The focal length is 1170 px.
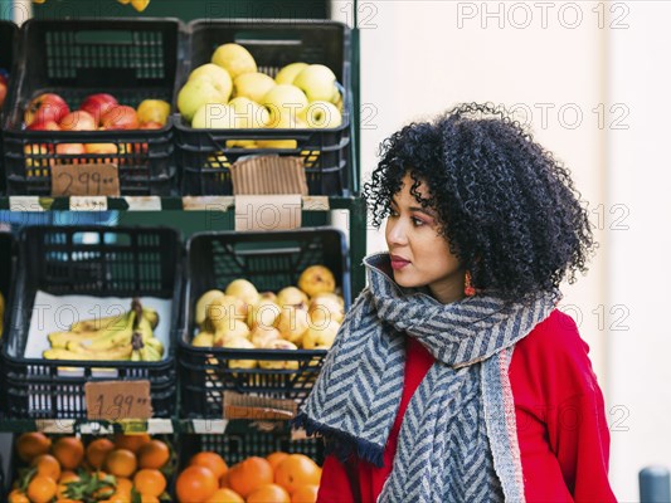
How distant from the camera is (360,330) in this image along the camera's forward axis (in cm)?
212

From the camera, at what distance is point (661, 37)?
3721 mm

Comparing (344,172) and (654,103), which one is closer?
(344,172)

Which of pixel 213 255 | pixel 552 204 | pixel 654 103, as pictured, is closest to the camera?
pixel 552 204

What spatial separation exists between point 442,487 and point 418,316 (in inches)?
11.4

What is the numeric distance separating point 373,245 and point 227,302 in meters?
1.20

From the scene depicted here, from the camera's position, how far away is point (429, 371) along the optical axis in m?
2.02

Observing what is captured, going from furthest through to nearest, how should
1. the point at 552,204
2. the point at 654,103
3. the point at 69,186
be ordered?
the point at 654,103
the point at 69,186
the point at 552,204

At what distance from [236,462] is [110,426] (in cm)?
69

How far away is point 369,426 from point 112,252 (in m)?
1.32

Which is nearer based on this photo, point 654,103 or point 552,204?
point 552,204

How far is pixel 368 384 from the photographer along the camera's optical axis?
6.72 ft

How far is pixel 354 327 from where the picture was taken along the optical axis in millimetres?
2127

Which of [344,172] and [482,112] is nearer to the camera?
[482,112]

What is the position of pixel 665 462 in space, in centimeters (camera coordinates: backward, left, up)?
(-387, -109, -70)

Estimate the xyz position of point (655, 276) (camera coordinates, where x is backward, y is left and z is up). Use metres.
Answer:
(-3.80, -1.04, -0.08)

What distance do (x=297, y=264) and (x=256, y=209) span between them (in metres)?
0.62

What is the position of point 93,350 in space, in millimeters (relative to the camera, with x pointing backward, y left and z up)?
(-2916, 603, -247)

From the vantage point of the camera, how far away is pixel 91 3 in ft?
13.0

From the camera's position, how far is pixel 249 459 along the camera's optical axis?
2.97 metres

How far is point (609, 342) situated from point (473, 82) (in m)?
0.98

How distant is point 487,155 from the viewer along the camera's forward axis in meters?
1.94

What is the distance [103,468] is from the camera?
3.11 metres
